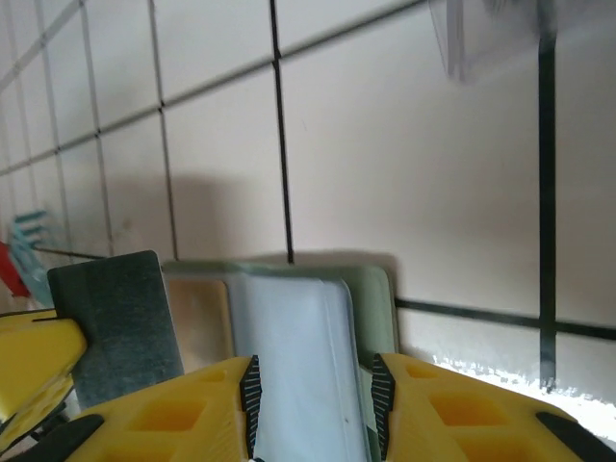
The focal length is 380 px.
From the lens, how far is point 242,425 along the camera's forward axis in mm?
77

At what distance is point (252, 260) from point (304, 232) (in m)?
0.04

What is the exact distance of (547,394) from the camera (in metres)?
0.11

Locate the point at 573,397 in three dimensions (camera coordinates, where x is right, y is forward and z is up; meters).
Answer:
(0.074, 0.105, -0.045)

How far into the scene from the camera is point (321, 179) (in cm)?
15.4

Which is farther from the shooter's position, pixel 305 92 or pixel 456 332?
pixel 305 92

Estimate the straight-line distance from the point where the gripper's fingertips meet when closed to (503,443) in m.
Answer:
0.04

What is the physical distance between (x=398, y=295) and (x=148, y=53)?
208mm

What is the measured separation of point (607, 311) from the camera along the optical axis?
9.7 centimetres

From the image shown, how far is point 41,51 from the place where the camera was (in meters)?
0.35

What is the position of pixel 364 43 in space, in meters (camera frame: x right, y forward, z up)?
(0.020, 0.134, 0.068)

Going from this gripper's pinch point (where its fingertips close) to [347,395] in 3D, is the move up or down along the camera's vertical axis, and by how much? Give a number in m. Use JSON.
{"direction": "down", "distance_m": 0.029}

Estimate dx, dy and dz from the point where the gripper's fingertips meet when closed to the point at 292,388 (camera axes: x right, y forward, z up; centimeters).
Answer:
(-0.9, 8.4, -3.7)

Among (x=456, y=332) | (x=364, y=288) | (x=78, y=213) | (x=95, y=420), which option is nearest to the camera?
(x=95, y=420)

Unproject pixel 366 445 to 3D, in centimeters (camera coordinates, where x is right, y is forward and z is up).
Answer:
(2.3, 14.7, -8.2)

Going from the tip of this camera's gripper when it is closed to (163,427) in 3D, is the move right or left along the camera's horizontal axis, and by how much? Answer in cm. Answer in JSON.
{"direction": "left", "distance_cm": 2.9}

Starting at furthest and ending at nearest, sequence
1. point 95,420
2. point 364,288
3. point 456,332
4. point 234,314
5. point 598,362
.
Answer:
point 234,314 → point 364,288 → point 456,332 → point 598,362 → point 95,420

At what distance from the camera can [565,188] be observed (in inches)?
3.94

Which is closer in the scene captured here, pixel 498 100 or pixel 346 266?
pixel 498 100

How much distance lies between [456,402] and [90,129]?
1.074 ft

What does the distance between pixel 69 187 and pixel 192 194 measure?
0.20 m

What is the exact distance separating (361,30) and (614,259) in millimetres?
106

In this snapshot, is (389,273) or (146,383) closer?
(389,273)

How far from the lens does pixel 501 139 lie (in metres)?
0.11

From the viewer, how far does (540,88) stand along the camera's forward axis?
3.98 inches

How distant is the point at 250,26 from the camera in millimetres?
170
